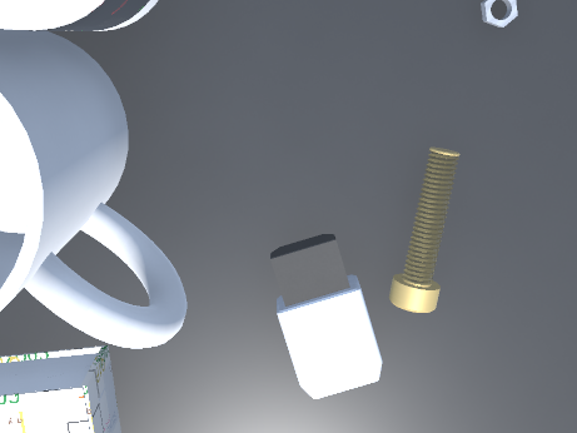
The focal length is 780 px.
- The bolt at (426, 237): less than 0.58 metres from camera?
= yes
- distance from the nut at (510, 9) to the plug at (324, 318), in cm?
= 11.2
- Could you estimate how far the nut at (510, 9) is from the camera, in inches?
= 9.4
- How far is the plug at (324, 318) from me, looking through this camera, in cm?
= 24.6
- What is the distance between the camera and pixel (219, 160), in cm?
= 25.0
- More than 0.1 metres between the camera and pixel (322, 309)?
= yes
